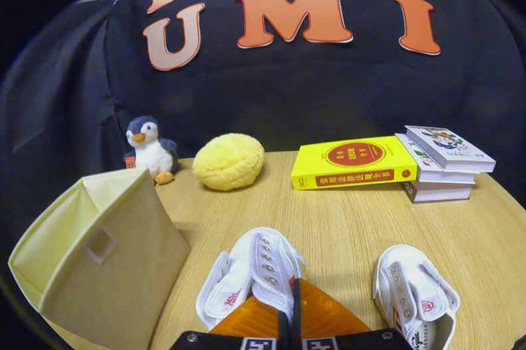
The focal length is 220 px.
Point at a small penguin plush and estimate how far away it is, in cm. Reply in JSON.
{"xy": [151, 149], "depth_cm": 52.0}
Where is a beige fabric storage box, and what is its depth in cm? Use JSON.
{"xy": [115, 276], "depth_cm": 16.1}
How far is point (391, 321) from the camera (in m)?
0.170
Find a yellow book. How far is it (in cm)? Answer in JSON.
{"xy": [352, 162], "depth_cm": 46.5}
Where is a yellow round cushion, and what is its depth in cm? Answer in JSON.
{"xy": [229, 161], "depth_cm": 45.4}
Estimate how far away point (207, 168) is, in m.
0.457
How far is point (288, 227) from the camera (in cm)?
38.3
